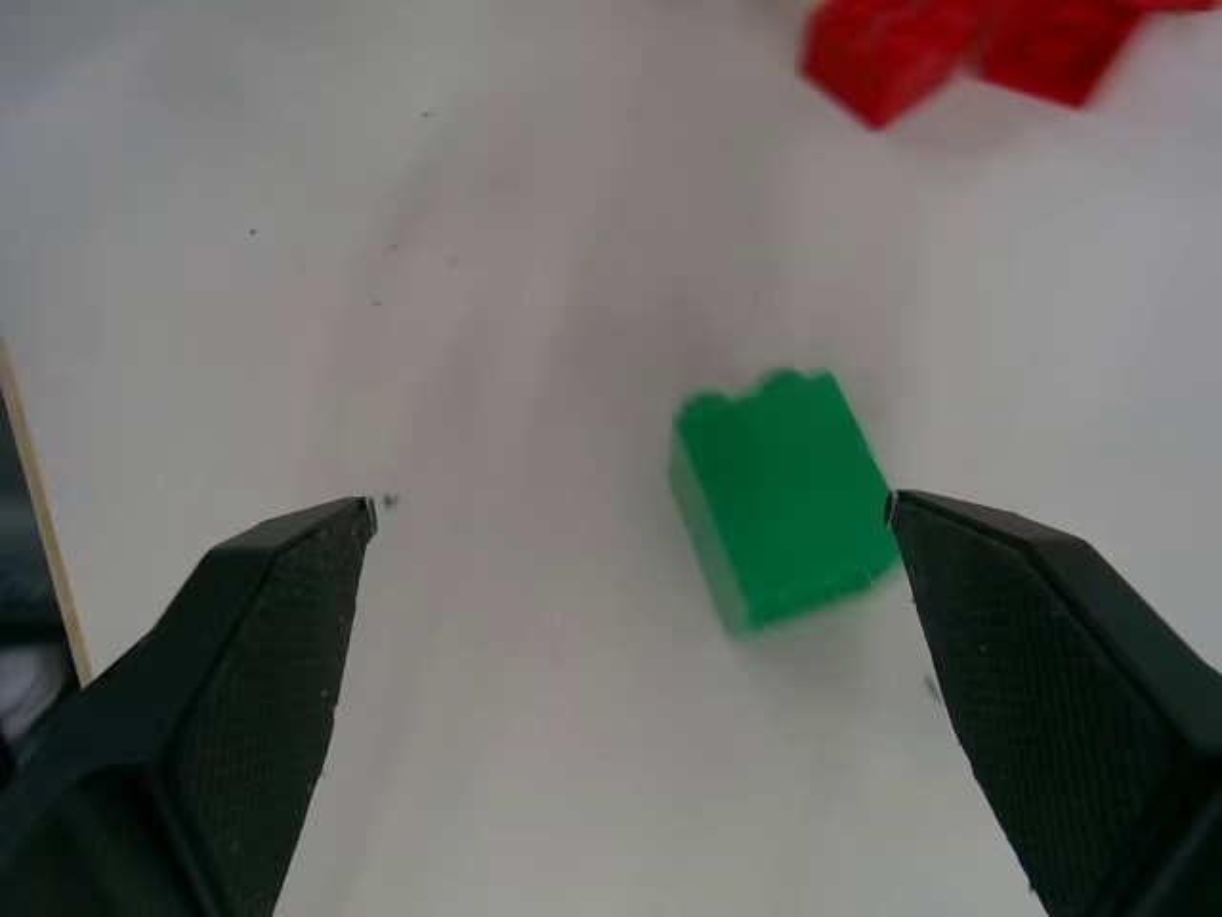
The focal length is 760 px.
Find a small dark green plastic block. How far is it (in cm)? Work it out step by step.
Location: (778, 486)
Opposite edges: (745, 396), (824, 605)
Size in pixels = sqrt((824 - 745)^2 + (605 - 396)^2) = 223 px
Physical size ≈ 4.3 cm
Distance from the camera = focal length * physical size / size in pixels = 760 * 4.3 / 223 = 14.7 cm
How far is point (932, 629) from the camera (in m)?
0.09
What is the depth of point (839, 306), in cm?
18.9
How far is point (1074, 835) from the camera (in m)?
0.07
